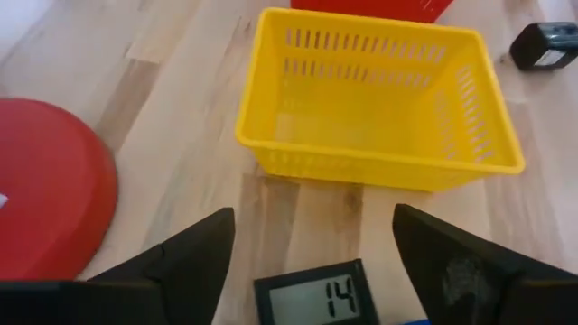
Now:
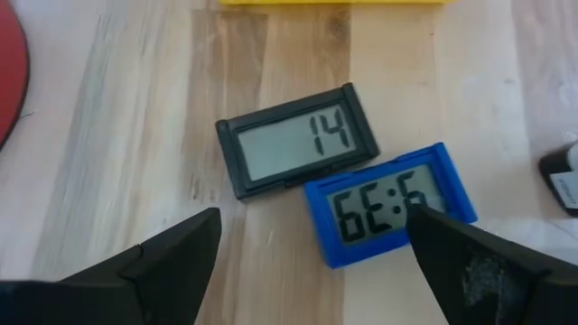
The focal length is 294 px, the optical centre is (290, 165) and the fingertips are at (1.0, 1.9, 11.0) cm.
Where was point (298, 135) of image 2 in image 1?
[316, 297]
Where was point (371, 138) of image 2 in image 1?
[372, 310]
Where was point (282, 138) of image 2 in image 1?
[303, 298]
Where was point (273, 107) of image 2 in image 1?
[298, 272]
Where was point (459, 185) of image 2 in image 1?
out of view
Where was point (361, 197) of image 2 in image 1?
out of view
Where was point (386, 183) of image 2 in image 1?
out of view
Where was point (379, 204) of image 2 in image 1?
out of view
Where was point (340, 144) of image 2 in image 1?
[349, 309]
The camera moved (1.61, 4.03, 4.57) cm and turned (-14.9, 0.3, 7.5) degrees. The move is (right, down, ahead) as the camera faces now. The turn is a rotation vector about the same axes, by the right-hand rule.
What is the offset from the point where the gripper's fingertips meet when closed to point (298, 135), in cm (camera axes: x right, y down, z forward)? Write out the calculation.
Match in image 1: (316, 297)
Lens distortion: small
Without the rotation = (316, 297) rotated by (14.9, -0.3, -7.5) degrees = (324, 209)
Shift in y = 209 - 135 = 74 px
Pixels from centre = 209 - 165 = 44 px
Depth = (focal length · move down - pixels from centre · move ahead) / shift = (294 · 4.03 - 44 · 4.57) / 74 = (1184.82 - 201.08) / 74 = 983.74 / 74 = 13.3 cm
Right of the camera = (x - centre x) · depth / focal length = (298 - 290) · 13.3 / 294 = 0.4 cm
Down from the camera = (y - centre y) · depth / focal length = (135 - 165) · 13.3 / 294 = -1.4 cm
Offset = (right, down, depth) - fingertips = (0.4, -1.4, 13.3) - (1.0, 1.9, 11.0) = (-0.6, -3.3, 2.3) cm
Between the fingers? no
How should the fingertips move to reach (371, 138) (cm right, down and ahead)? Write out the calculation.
Match in image 1: (372, 310)
Lens distortion: small
Without the rotation = (372, 310) rotated by (14.9, -0.3, -7.5) degrees = (376, 214)
Shift in y = 214 - 138 = 76 px
Pixels from centre = 214 - 165 = 49 px
Depth = (focal length · move down - pixels from centre · move ahead) / shift = (294 · 4.03 - 49 · 4.57) / 76 = (1184.82 - 223.93) / 76 = 960.89 / 76 = 12.6 cm
Right of the camera = (x - centre x) · depth / focal length = (371 - 290) · 12.6 / 294 = 3.5 cm
Down from the camera = (y - centre y) · depth / focal length = (138 - 165) · 12.6 / 294 = -1.2 cm
Offset = (right, down, depth) - fingertips = (3.5, -1.2, 12.6) - (1.0, 1.9, 11.0) = (2.5, -3.1, 1.6) cm
Between the fingers? no
